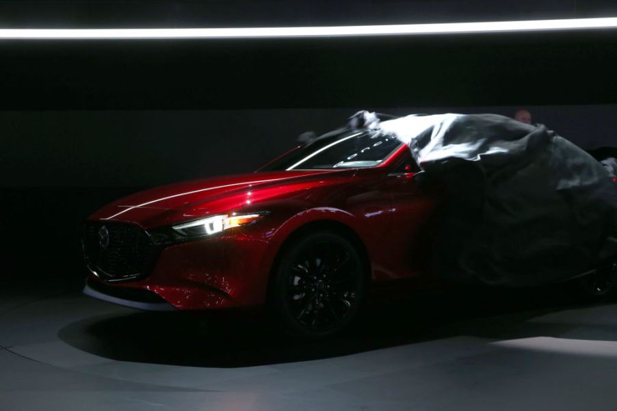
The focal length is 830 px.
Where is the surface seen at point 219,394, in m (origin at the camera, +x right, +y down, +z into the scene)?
(-0.46, 0.98, 4.28)

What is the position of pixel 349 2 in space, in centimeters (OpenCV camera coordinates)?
(49, -243, 995)

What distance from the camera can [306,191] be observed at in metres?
5.39

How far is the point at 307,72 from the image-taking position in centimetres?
1079

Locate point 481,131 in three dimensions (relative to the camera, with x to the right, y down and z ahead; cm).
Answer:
(129, -55, 619)

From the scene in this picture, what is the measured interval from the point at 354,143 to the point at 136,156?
528 cm

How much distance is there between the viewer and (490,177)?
19.6 feet

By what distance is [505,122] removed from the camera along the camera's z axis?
252 inches

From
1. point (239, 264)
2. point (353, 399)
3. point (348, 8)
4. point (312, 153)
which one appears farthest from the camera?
point (348, 8)

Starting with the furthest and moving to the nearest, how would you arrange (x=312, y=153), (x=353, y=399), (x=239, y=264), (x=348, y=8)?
(x=348, y=8)
(x=312, y=153)
(x=239, y=264)
(x=353, y=399)

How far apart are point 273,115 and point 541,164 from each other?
5197mm

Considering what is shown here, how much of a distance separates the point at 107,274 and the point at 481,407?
2641mm

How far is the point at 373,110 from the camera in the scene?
1080 cm

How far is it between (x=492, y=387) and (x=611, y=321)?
7.43 feet

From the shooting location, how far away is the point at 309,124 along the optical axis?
1086cm

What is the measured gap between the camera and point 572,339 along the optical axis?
219 inches

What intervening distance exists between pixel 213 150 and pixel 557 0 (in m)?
4.65

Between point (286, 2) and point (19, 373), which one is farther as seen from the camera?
point (286, 2)

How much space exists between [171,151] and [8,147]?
7.21 feet

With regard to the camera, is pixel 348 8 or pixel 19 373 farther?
pixel 348 8

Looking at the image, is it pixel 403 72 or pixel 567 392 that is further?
pixel 403 72

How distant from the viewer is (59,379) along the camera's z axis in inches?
183

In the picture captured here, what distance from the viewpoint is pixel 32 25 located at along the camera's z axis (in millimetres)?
9961
